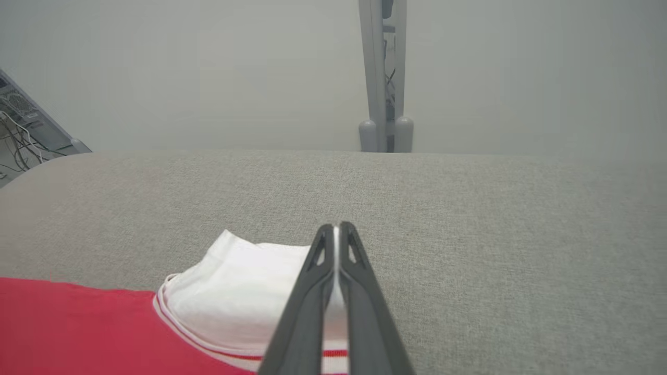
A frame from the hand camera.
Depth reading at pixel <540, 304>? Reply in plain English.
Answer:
The camera sees pixel <540, 304> at a depth of 6.2 in.
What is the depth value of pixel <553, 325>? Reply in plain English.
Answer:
Looking through the camera, pixel <553, 325> is about 5.8 in away.
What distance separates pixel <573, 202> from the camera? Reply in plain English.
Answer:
The depth of pixel <573, 202> is 8.2 in.
